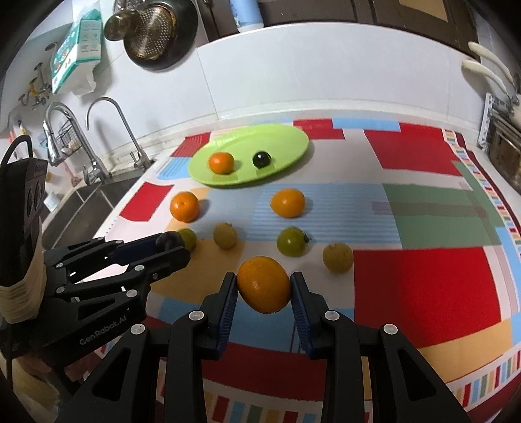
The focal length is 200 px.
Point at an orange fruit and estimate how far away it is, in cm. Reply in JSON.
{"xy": [183, 204], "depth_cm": 23.8}
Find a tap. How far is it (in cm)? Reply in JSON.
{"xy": [142, 160], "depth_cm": 45.8}
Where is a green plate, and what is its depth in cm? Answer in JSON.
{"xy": [285, 143], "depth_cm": 34.2}
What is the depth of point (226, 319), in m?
0.083
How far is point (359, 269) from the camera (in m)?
0.166
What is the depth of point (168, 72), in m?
0.353
